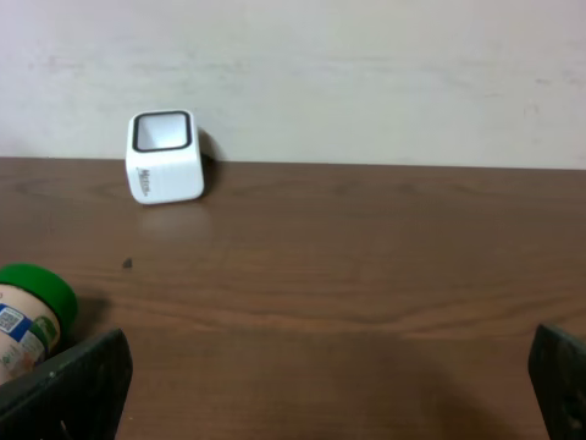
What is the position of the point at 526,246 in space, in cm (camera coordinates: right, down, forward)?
(24.7, 2.8, 39.8)

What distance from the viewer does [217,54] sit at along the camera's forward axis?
0.546 meters

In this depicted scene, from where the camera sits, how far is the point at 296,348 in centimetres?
30.2

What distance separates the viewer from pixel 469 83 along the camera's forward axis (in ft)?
1.697

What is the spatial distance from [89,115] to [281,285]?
444mm

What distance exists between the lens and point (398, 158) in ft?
1.924

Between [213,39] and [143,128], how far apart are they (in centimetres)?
15.1

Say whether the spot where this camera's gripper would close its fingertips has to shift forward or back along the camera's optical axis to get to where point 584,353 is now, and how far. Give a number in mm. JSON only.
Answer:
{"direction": "back", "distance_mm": 22}

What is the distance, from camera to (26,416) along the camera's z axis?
0.067 m

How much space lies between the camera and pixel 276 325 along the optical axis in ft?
1.065

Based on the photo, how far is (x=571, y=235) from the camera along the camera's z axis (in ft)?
1.353

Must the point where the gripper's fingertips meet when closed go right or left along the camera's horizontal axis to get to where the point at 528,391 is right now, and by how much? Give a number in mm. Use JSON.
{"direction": "right", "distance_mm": 152}

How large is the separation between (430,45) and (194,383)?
1.557 feet

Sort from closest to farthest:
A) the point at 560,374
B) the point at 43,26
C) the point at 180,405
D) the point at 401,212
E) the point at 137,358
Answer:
the point at 560,374
the point at 180,405
the point at 137,358
the point at 401,212
the point at 43,26

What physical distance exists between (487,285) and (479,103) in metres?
0.297

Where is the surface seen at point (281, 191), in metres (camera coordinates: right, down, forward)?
(-0.014, -0.038, 0.533)

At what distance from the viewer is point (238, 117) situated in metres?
0.589

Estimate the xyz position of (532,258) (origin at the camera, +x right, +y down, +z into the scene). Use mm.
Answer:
(242, 39, 379)

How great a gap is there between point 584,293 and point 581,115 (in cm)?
31.5

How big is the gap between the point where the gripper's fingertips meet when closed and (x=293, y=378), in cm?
20.1

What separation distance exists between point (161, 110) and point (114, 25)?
122 mm

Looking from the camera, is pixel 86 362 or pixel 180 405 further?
pixel 180 405

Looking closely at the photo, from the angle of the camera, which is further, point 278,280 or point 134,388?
point 278,280

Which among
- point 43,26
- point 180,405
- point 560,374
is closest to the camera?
point 560,374

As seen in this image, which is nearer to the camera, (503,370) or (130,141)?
(503,370)

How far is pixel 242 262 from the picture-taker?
0.402m

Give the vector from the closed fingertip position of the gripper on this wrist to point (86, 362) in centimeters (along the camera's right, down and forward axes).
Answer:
(-4.8, -0.6, -1.3)
